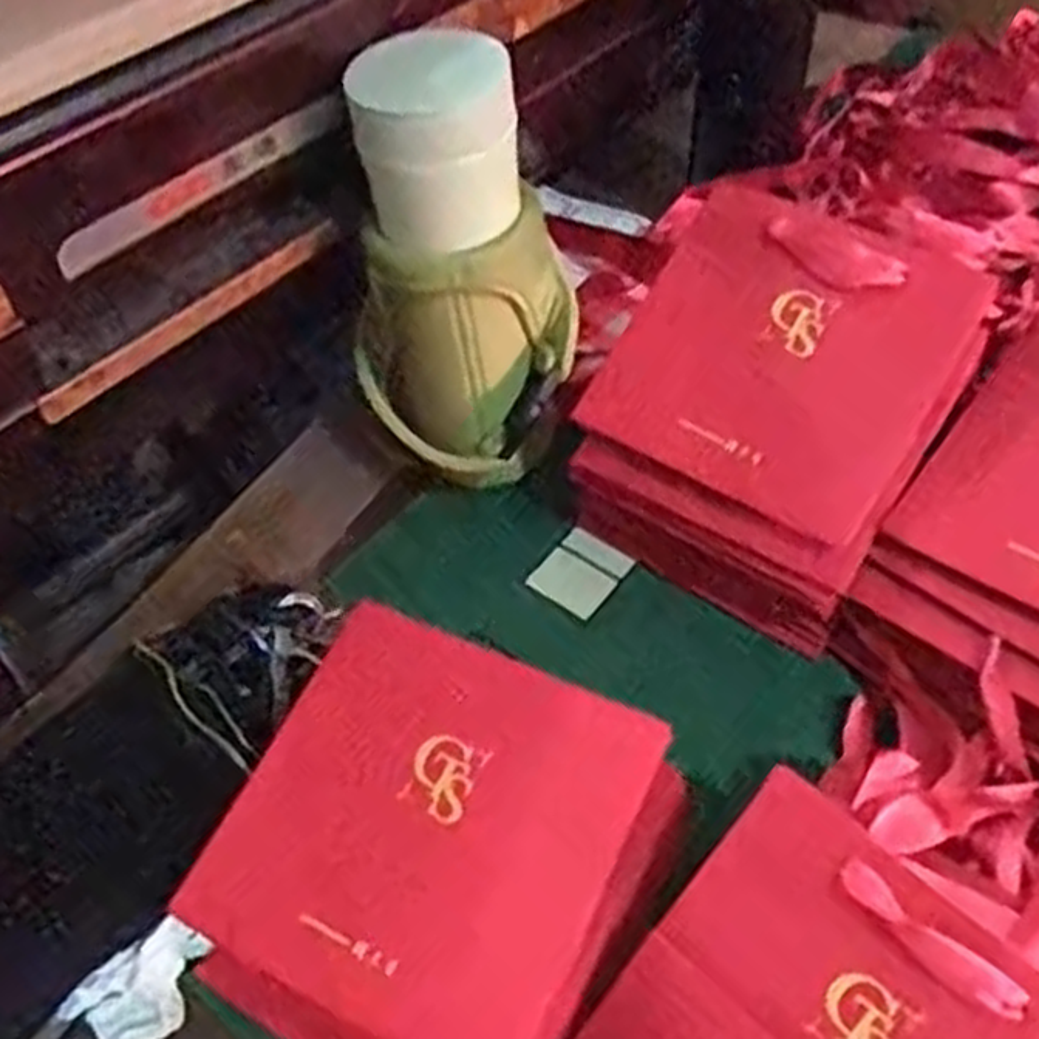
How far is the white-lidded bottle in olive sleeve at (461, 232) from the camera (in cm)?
50.6
